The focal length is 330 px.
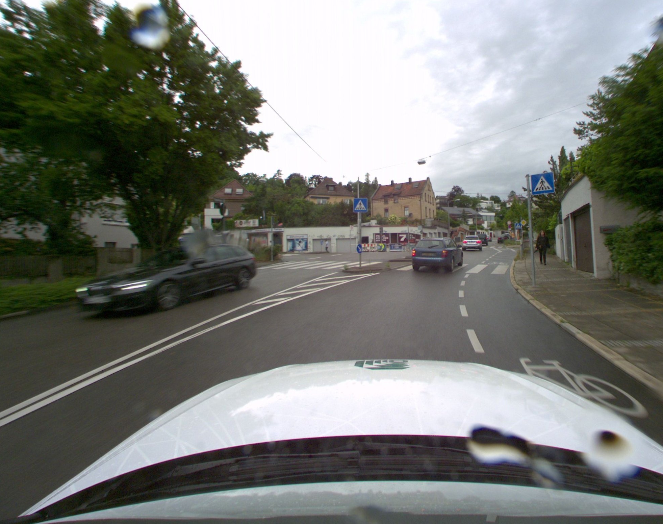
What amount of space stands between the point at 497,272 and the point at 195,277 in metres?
10.9

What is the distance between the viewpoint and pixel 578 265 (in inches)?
457

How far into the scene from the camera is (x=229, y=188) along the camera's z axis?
63567 millimetres

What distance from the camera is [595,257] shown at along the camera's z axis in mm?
8993

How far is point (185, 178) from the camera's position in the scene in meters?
14.2

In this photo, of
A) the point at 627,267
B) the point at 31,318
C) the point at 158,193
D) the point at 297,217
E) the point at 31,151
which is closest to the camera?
the point at 627,267

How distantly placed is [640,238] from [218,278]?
1057 cm

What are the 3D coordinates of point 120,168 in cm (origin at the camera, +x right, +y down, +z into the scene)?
(-808, -365, 1381)

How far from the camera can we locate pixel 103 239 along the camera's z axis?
2551cm

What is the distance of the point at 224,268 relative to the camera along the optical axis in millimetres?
10042

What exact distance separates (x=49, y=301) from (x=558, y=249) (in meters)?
21.9

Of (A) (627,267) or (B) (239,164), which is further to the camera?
(B) (239,164)

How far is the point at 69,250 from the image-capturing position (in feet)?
54.3

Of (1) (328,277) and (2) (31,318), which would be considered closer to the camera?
(2) (31,318)

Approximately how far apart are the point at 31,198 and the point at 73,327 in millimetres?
11610

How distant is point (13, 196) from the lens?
49.6ft

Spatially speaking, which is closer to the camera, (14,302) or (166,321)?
(166,321)

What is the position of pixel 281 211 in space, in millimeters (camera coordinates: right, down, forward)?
(-7016, -7381, 49178)

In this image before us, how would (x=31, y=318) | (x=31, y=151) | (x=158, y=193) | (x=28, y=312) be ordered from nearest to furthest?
1. (x=31, y=318)
2. (x=28, y=312)
3. (x=31, y=151)
4. (x=158, y=193)

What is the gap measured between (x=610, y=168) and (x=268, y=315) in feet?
22.8

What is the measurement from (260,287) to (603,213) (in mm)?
10907

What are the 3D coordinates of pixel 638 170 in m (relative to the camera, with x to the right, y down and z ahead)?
(5.38, -1.57, 4.93)

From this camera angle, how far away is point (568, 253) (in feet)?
45.6
